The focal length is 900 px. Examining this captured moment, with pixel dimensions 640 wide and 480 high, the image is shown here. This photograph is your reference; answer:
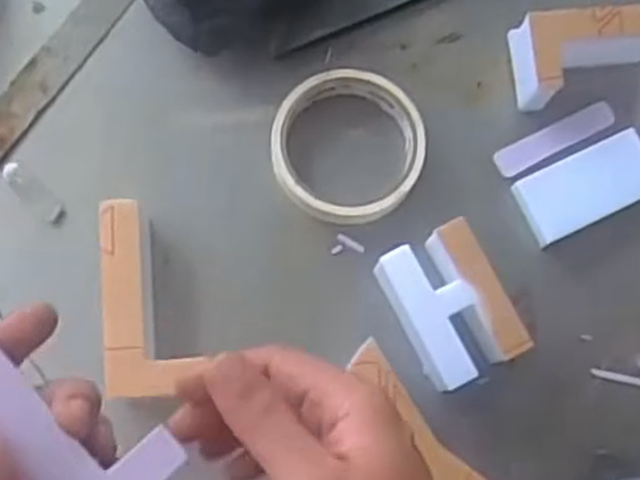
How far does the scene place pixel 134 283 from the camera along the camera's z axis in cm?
49.3

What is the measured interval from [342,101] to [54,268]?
20.6 cm

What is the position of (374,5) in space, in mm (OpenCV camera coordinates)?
(35, -149, 574)

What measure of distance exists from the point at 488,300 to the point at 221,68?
0.218 meters

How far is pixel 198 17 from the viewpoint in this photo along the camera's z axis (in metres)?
0.541

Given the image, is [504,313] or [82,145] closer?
[504,313]

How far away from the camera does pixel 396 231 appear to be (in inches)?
21.61

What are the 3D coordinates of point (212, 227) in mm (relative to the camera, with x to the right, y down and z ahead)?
(-66, -8, 549)

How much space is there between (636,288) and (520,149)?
0.363ft

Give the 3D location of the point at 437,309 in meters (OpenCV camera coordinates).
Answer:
(0.065, 0.038, 0.495)

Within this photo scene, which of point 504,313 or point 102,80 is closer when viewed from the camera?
point 504,313

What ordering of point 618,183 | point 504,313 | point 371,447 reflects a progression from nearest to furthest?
point 371,447
point 504,313
point 618,183

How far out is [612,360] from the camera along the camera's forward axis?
0.539 metres

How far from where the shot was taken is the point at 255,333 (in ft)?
1.723

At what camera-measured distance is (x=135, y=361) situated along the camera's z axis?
0.484 meters

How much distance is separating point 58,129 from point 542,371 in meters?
0.329

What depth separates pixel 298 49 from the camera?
56.6cm

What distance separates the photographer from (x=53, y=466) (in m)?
0.342

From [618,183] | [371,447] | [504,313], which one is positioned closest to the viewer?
[371,447]

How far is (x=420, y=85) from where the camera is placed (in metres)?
0.570

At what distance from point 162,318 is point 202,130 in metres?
0.120

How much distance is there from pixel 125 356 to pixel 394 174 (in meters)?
0.189
